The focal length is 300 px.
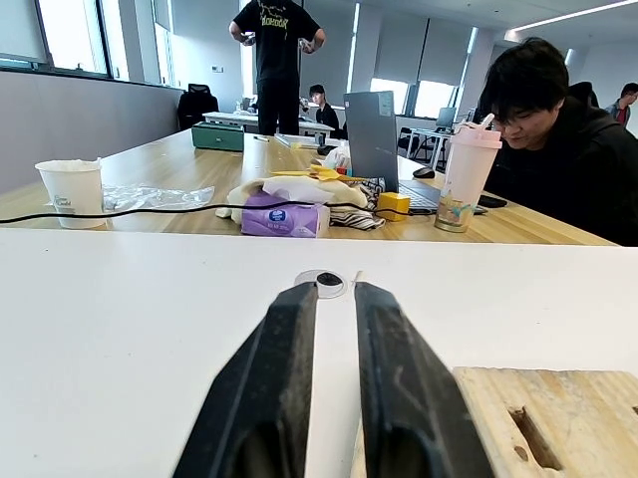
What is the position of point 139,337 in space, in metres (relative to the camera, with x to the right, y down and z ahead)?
(-0.144, 0.058, 0.231)

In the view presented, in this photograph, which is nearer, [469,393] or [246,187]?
[469,393]

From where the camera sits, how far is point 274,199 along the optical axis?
47.7 cm

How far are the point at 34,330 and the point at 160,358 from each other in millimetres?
105

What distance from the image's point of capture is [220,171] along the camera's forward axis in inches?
30.16

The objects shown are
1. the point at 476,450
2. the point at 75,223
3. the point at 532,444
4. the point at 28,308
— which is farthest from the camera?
the point at 75,223

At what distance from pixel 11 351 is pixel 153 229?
0.248 m

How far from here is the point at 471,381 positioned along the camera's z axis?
18.8cm

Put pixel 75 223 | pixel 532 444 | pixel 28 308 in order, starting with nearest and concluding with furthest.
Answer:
pixel 532 444, pixel 28 308, pixel 75 223

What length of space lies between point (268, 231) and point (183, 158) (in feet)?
1.841

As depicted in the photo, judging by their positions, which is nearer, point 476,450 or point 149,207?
point 476,450

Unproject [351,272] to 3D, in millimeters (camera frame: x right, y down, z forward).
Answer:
(28, 13, 350)

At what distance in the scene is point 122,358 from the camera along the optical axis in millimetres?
212

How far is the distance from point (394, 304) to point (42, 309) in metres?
0.305

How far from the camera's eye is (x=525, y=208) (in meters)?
0.841

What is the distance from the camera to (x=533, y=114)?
78.0 centimetres

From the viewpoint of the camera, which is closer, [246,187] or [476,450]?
[476,450]

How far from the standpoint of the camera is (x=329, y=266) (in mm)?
356

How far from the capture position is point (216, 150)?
1.008m

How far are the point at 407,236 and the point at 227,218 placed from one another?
303 millimetres

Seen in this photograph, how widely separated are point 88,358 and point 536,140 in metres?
1.062

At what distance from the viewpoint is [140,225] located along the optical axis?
17.05 inches

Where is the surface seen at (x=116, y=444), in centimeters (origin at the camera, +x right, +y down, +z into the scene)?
(-11.4, 9.9, 16.2)
